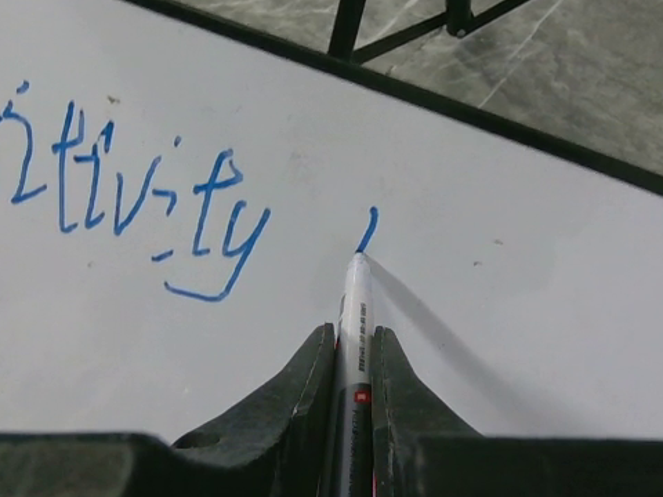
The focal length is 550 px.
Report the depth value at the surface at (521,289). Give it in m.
about 0.181 metres
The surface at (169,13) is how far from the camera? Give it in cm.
about 19.8 centimetres
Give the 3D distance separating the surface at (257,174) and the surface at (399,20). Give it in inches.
about 11.8 inches
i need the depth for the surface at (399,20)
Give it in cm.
about 44.2 centimetres
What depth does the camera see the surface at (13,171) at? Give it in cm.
about 23.6 centimetres
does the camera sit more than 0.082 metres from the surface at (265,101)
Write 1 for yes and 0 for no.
1
